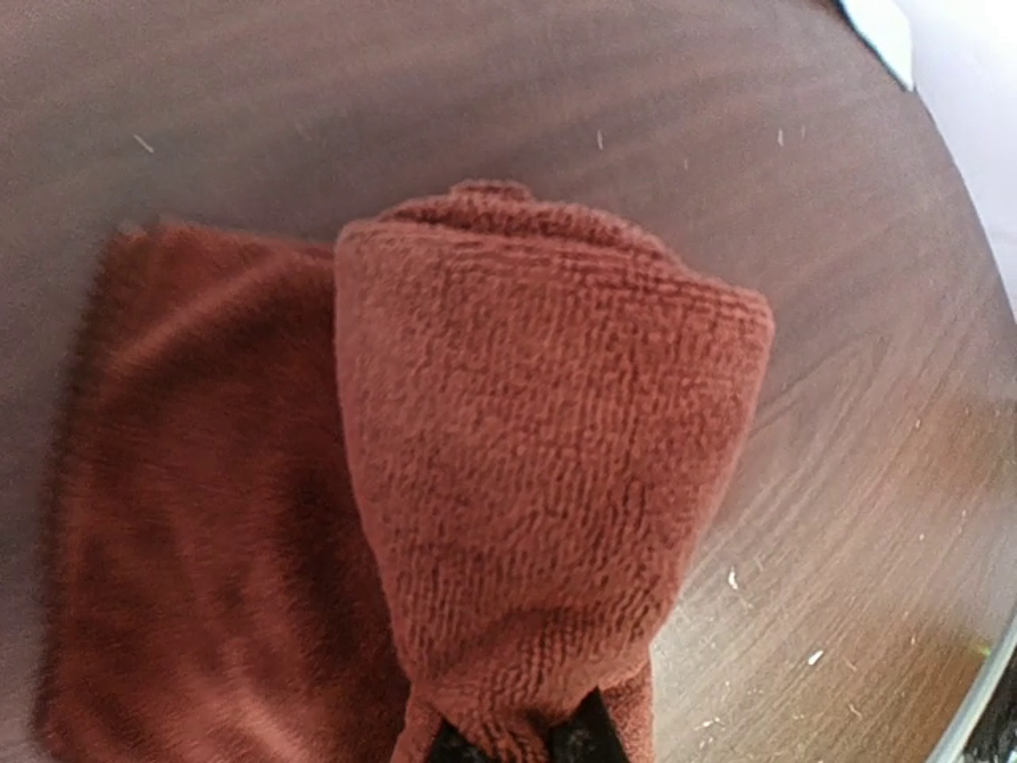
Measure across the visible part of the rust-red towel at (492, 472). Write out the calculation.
True size ≈ 5.1 cm
Endpoints: (351, 472), (730, 472)
Size in pixels = 730 − 351 = 379 px
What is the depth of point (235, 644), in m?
0.115
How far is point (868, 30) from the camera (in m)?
0.272
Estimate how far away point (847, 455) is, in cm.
20.2
